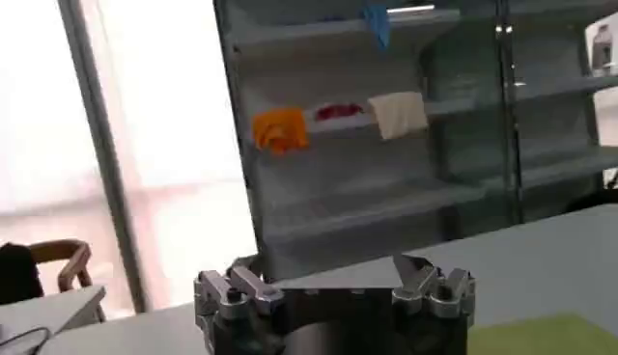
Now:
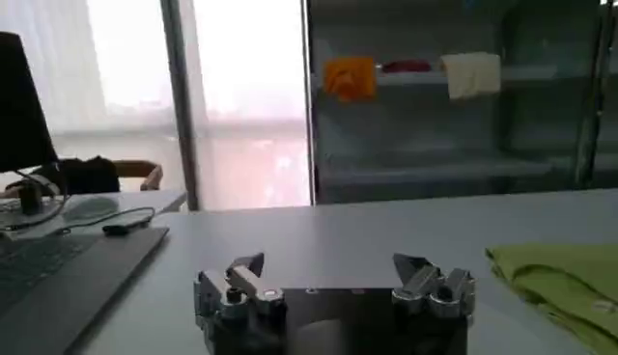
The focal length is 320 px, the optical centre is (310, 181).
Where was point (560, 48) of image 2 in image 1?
[472, 81]
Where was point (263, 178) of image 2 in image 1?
[208, 238]
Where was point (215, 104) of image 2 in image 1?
[147, 163]
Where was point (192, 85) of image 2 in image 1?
[118, 149]
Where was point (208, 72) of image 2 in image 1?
[134, 134]
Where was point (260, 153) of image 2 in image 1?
[202, 212]
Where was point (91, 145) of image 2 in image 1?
out of view
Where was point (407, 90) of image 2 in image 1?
[343, 130]
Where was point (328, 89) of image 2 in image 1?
[260, 143]
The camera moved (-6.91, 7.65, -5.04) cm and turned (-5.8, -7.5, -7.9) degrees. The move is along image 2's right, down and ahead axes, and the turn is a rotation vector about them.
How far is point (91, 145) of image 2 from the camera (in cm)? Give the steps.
Match in image 1: out of view, so can't triangulate
Depth ≈ 177.7 cm
